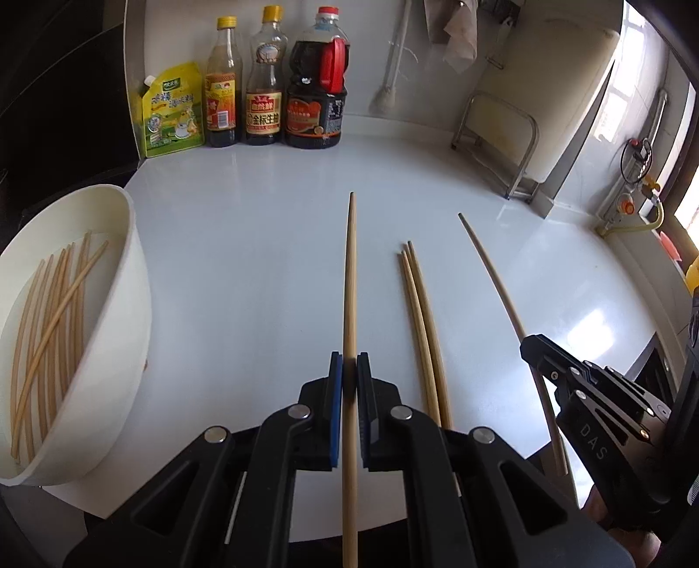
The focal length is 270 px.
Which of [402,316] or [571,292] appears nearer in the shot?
[402,316]

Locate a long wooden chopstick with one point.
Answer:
(350, 271)

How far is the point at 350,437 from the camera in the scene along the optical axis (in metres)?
0.109

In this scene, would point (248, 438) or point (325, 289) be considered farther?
point (325, 289)

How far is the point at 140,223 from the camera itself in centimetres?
24.7

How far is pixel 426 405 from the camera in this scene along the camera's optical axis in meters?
0.176

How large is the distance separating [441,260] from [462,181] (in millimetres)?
243

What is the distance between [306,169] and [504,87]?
1.420ft

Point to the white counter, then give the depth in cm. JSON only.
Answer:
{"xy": [245, 279], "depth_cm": 22.1}

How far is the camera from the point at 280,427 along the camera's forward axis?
7.1 centimetres

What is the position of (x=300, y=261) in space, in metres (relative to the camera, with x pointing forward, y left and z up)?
(0.242, 0.044, 0.028)

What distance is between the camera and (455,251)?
11.33 inches

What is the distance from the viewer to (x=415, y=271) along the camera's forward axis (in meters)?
0.252

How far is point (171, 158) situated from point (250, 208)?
257 millimetres

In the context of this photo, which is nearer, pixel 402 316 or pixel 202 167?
pixel 402 316

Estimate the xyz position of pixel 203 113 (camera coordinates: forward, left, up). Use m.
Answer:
(0.350, 0.263, 0.324)

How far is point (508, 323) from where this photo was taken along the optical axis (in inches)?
9.20

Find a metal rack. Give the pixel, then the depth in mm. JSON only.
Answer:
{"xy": [534, 144], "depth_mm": 317}

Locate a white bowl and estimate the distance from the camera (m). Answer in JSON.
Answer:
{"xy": [135, 279], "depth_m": 0.131}

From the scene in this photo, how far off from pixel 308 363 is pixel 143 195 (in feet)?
1.123

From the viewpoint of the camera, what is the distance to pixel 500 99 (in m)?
0.354

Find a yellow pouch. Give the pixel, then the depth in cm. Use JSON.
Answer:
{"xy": [173, 111], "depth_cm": 32.3}
